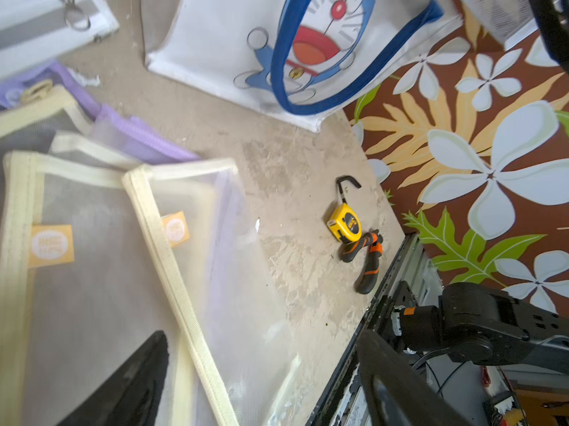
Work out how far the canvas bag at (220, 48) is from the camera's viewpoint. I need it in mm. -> Around 258 millimeters.
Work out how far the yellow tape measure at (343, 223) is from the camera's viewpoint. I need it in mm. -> Around 380 millimeters.
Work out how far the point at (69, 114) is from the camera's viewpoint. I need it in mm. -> Around 167 millimeters.
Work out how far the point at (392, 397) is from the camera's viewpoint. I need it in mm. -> Around 77 millimeters.
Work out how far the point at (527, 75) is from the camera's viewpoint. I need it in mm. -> Around 470 millimeters.
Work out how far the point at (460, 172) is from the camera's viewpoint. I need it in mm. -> Around 570 millimeters.
